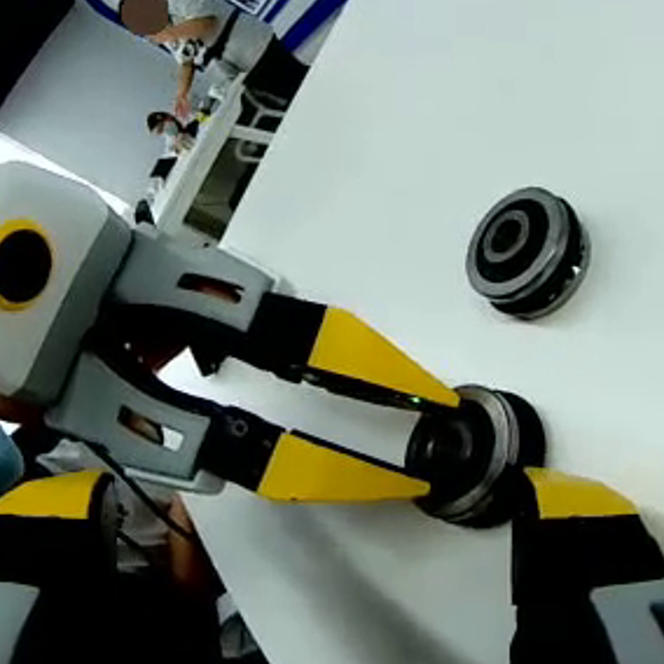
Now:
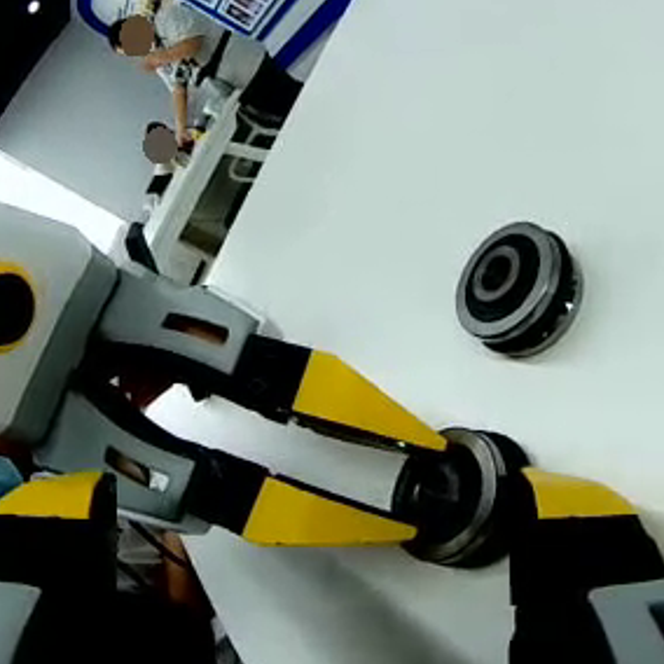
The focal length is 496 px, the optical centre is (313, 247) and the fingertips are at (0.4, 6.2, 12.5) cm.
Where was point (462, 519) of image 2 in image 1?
[474, 476]
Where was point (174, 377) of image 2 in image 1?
[186, 340]
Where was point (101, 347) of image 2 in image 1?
[115, 307]
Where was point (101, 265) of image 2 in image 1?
[116, 226]
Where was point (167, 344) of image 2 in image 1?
[182, 303]
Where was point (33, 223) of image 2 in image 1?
[51, 181]
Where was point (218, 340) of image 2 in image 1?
[233, 298]
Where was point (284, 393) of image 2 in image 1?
[299, 350]
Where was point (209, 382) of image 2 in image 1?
[224, 341]
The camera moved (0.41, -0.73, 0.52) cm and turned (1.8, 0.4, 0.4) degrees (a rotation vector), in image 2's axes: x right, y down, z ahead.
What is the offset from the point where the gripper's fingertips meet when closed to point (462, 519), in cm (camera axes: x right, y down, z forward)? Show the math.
Match in image 1: (474, 476)
Lens distortion: too large to triangulate
Depth ~ 11.4 cm
Right of the camera ~ 4.0 cm
Down from the camera ~ 7.3 cm
From the fingertips = (right, down, depth) - fingertips = (4.0, 7.3, 11.4) - (0.4, 6.2, 12.5) = (3.6, 1.1, -1.1) cm
Between the fingers? maybe
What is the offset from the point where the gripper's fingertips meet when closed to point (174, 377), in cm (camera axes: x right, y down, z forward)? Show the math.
Match in image 1: (186, 340)
Lens distortion: too large to triangulate
Depth ~ 16.5 cm
Right of the camera ~ -4.9 cm
Down from the camera ~ 4.6 cm
From the fingertips = (right, down, depth) - fingertips = (-4.9, 4.6, 16.5) - (0.4, 6.2, 12.5) = (-5.3, -1.6, 4.0) cm
Between the fingers? no
